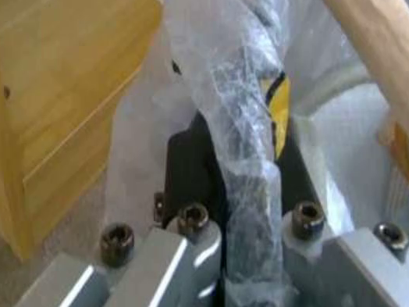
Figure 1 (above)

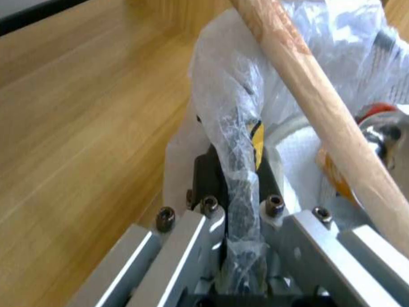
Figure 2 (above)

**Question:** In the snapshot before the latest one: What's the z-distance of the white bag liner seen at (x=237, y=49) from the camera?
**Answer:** 4.7 inches

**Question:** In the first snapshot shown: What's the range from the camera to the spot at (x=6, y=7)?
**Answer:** 15.2 inches

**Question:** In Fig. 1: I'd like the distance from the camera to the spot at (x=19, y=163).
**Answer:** 11.5 inches

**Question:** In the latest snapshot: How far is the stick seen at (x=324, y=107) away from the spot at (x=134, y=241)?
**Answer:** 4.4 inches

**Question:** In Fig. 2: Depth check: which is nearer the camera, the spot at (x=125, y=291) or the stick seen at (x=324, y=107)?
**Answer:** The spot at (x=125, y=291)

